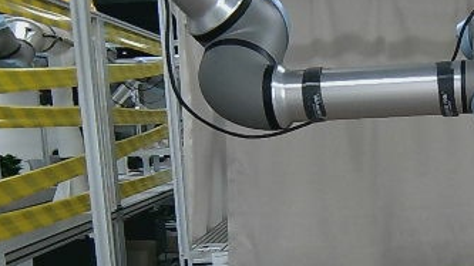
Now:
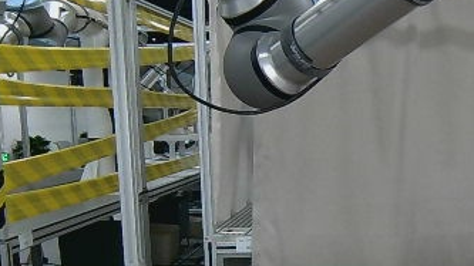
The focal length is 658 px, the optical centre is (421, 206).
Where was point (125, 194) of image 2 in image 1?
[98, 217]
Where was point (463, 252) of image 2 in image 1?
[439, 259]
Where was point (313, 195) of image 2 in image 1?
[289, 208]
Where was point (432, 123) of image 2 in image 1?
[404, 132]
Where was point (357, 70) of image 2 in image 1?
hidden
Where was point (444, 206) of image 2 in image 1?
[419, 215]
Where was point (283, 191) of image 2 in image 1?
[259, 205]
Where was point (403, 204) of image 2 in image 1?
[378, 214]
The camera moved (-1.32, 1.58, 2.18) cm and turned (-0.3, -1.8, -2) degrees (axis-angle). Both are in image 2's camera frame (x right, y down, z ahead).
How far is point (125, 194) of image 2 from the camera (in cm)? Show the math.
Same point in image 1: (98, 217)
Lens distortion: small
With the camera's turn undone = (98, 217) rotated by (0.3, 1.8, 2) degrees = (123, 203)
Disparity in y = 203 − 194 = 9 px, too small to triangulate
Estimated depth ≈ 154.8 cm
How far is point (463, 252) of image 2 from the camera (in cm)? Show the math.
Same point in image 1: (439, 259)
Lens distortion: small
With the camera's turn undone = (439, 259) rotated by (0.3, 1.8, 2) degrees = (458, 257)
Disparity in x = 458 − 463 = -5 px, too small to triangulate
Estimated depth ≈ 211.9 cm
